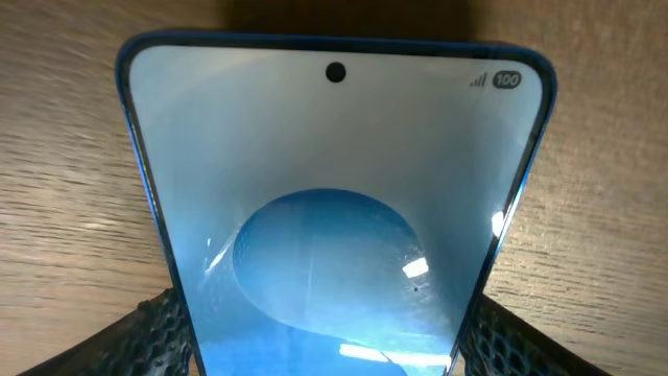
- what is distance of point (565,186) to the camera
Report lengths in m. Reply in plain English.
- The camera is separated from point (565,186) by 0.089m.
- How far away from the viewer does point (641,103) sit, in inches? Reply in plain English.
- Looking through the camera, point (641,103) is about 3.0in away.
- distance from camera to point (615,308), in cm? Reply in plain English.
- The distance between the lens and point (615,308) is 11.1cm.
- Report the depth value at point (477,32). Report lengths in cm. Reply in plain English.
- The distance between the lens and point (477,32) is 7.1cm.
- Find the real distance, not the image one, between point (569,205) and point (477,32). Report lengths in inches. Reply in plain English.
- Point (569,205) and point (477,32) sit about 2.1in from each other.
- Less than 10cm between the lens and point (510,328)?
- yes
